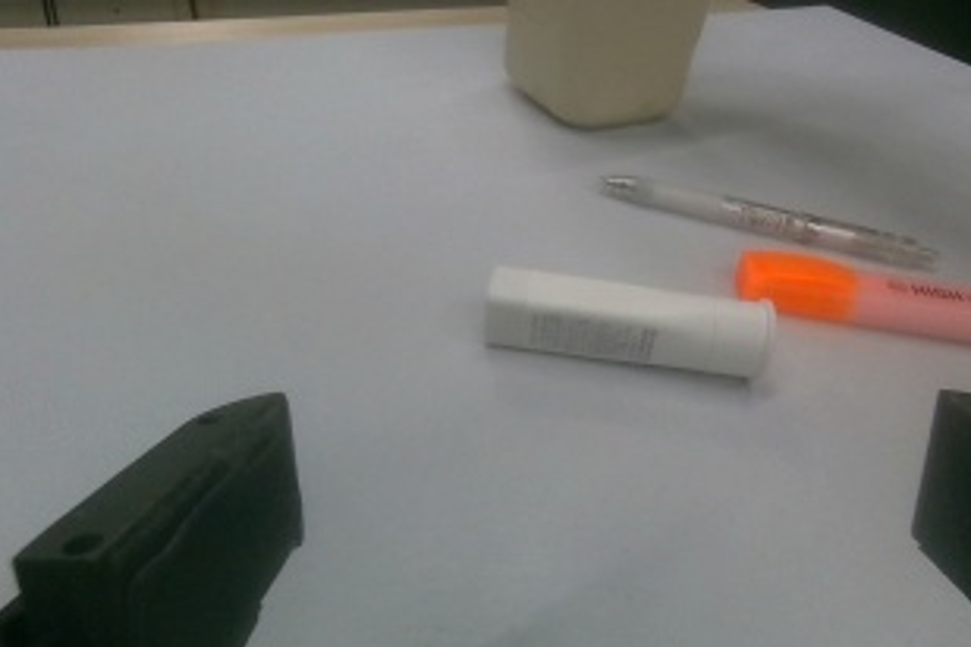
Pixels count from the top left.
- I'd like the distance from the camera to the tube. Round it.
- about 21 cm
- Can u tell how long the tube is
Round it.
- about 9 cm
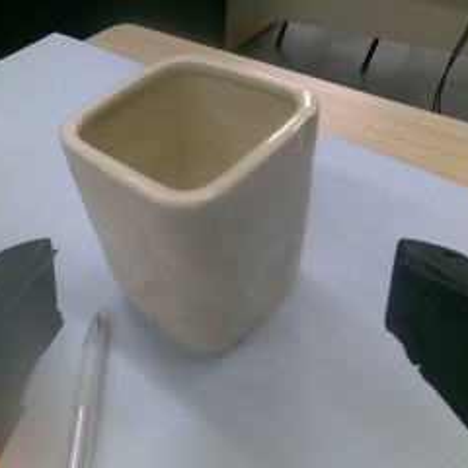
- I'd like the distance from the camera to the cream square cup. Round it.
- about 13 cm
